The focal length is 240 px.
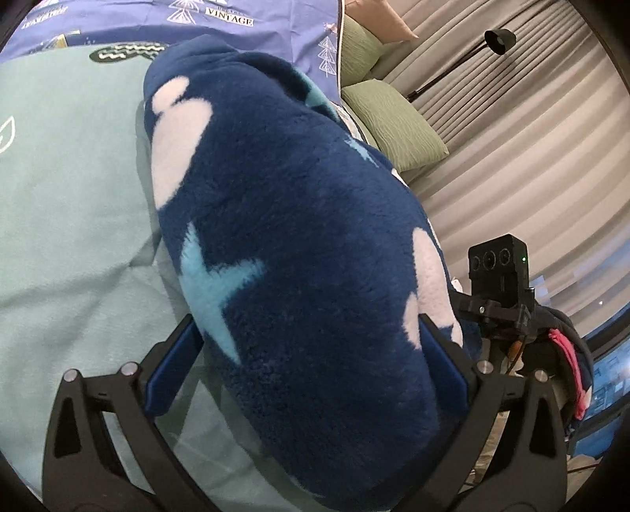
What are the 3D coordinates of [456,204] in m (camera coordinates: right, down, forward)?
(0.712, -0.213, 0.971)

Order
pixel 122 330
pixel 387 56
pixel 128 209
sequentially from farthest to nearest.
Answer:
pixel 387 56, pixel 128 209, pixel 122 330

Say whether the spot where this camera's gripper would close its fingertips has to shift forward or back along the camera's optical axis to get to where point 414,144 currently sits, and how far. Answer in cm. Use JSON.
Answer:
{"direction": "forward", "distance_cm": 69.1}

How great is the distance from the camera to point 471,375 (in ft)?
0.198

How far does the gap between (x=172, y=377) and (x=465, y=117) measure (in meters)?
1.260

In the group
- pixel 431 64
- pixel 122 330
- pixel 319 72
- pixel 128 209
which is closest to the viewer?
pixel 122 330

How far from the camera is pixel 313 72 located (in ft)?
2.256

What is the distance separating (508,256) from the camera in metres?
0.186

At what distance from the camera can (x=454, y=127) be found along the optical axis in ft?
2.826

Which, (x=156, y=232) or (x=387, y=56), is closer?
(x=156, y=232)

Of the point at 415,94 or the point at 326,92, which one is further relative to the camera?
the point at 415,94

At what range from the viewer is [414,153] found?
82.2cm

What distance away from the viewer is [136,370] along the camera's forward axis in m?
0.061

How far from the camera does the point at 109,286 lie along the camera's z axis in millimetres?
93

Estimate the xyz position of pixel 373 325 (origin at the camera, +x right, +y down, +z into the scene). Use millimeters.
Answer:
(21, 24, 72)

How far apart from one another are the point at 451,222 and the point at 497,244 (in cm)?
94.3

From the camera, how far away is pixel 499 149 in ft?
2.476

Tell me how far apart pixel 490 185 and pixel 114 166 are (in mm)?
1223

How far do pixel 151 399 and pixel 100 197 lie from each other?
0.405ft

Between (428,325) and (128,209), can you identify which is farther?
(128,209)

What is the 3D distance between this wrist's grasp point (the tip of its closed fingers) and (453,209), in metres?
1.130

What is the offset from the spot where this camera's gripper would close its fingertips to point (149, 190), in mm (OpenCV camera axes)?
(-103, -74, 2)

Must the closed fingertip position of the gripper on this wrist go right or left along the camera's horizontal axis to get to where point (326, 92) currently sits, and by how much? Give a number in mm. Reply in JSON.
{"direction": "right", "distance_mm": 76}

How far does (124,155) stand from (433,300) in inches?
8.34

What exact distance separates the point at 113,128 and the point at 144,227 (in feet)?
0.336

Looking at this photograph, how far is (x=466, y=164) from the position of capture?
2.927 feet

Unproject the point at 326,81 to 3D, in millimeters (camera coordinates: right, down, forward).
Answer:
(77, -621, 733)
